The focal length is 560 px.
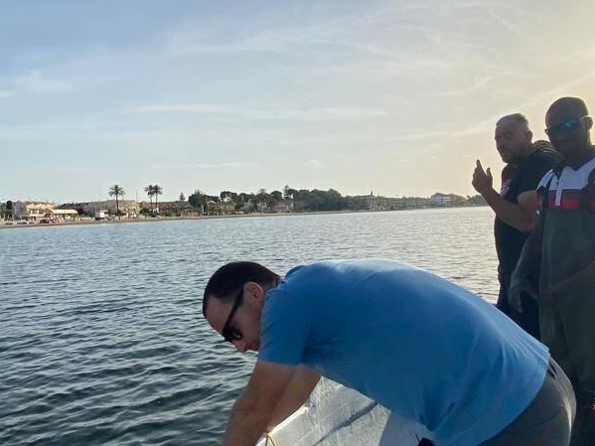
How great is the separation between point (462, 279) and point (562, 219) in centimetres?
1720

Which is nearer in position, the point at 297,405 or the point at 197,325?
the point at 297,405

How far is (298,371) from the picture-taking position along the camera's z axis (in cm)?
207

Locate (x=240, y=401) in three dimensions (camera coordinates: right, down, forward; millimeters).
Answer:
(-189, 601, 1863)

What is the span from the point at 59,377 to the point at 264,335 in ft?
29.9

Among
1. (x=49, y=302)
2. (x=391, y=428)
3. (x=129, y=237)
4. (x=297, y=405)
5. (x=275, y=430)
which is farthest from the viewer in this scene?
(x=129, y=237)

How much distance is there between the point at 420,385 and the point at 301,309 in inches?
16.2

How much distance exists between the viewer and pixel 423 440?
193 centimetres

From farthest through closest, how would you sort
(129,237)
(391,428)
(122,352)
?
1. (129,237)
2. (122,352)
3. (391,428)

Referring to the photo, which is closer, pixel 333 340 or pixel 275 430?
pixel 333 340

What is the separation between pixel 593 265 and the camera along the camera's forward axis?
2.91 metres

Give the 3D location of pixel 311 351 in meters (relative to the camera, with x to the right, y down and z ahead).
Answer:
(0.04, 0.40, 1.73)

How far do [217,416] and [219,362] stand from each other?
2725 millimetres

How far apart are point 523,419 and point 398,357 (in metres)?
0.41

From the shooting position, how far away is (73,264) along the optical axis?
33379mm

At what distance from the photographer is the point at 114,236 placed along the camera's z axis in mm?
77518

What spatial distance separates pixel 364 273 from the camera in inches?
67.1

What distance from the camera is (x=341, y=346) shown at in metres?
1.66

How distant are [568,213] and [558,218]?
8 centimetres

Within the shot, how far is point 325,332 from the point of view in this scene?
1.66 metres

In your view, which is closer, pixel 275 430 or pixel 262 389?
pixel 262 389

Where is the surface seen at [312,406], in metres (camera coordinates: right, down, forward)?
(0.10, 1.20, 3.61)

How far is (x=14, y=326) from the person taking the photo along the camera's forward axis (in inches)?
573
